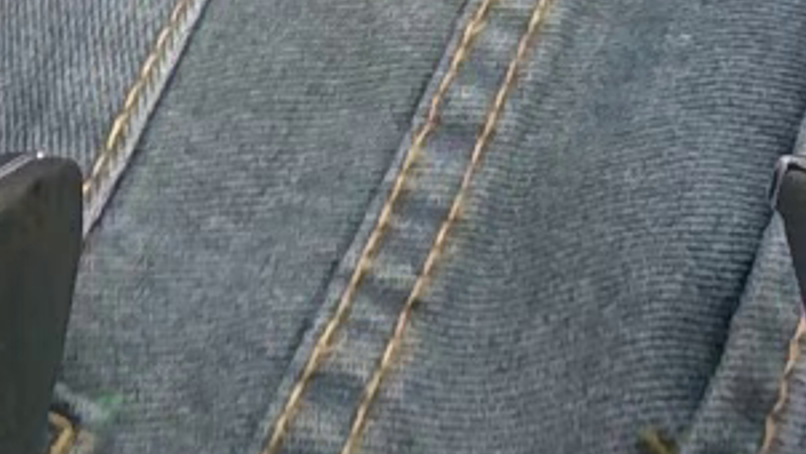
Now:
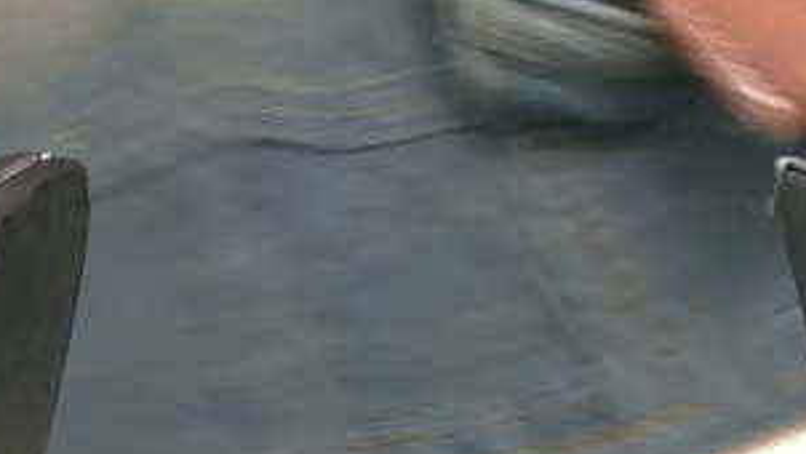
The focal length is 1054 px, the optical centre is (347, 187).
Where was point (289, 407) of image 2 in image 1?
out of view
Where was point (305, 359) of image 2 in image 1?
out of view
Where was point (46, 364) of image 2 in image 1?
on the gripper
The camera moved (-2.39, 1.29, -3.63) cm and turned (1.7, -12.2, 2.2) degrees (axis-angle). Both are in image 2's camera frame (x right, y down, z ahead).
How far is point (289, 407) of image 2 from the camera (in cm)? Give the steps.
In image 1: out of view, so can't triangulate
Depth by eye ≈ 19.1 cm
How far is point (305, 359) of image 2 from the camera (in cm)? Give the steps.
In image 1: out of view, so can't triangulate
Depth by eye ≈ 19.5 cm
